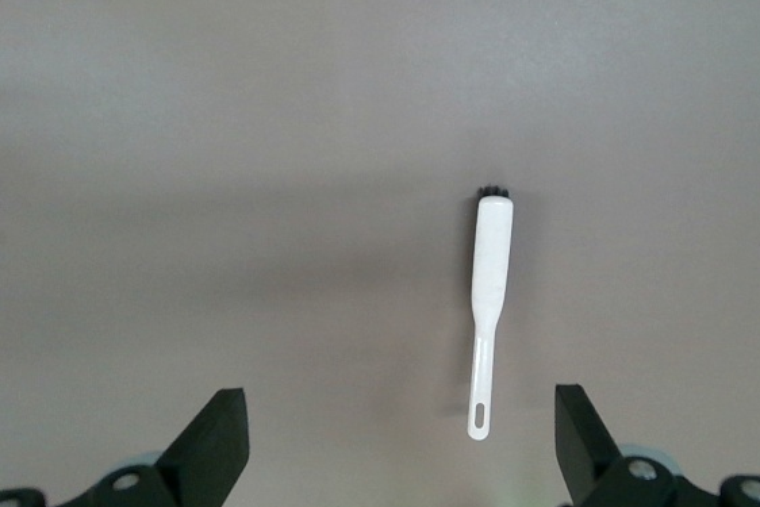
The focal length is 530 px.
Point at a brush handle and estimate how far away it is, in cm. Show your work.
Pixel: (484, 341)
Endpoints: (477, 440), (484, 333)
Apparent size = sqrt((484 - 477)**2 + (440 - 333)**2) = 107 px
True size ~ 12.5 cm
Distance = focal length * true size / apparent size = 530 * 12.5 / 107 = 61.9 cm
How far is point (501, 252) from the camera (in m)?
0.59
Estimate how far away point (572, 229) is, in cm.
62.6
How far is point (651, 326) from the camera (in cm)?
64.9
